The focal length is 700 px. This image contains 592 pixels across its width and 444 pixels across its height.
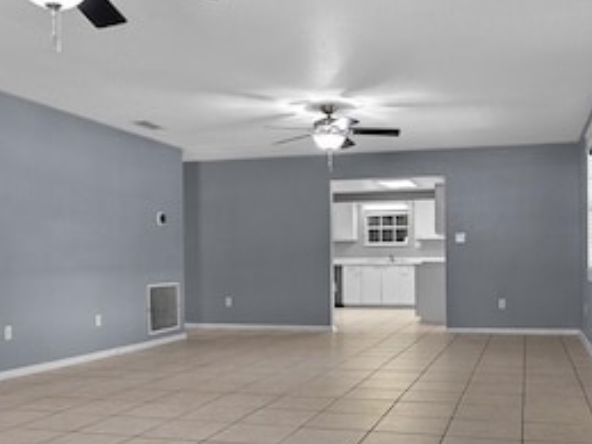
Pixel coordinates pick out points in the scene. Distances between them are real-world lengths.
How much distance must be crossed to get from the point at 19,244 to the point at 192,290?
4.04m

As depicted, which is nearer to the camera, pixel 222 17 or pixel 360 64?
pixel 222 17

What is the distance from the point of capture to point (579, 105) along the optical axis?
6400mm

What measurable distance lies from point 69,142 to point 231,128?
165 centimetres

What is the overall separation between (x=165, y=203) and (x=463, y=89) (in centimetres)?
403

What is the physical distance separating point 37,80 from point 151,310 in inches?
128

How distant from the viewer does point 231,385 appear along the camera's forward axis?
5.31 meters

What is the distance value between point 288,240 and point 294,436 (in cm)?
584

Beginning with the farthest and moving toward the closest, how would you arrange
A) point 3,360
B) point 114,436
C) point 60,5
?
point 3,360 → point 114,436 → point 60,5

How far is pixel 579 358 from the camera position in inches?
250

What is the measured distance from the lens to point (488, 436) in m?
3.57

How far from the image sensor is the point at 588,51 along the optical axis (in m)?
4.69

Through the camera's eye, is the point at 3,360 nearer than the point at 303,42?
No

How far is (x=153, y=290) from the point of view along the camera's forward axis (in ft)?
26.6

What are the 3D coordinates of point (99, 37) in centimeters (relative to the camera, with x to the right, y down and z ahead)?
(-124, -115, 454)

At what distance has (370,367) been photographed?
239 inches

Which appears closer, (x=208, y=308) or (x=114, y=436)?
(x=114, y=436)

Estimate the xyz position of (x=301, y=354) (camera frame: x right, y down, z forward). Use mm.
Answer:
(65, 1365, 7057)

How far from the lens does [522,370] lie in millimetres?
5752

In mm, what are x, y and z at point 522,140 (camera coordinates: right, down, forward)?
(2734, -969, 8341)

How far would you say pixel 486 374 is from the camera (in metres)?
5.55

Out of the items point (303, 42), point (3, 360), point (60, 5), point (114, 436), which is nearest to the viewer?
point (60, 5)

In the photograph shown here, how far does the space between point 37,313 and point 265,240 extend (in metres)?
3.89
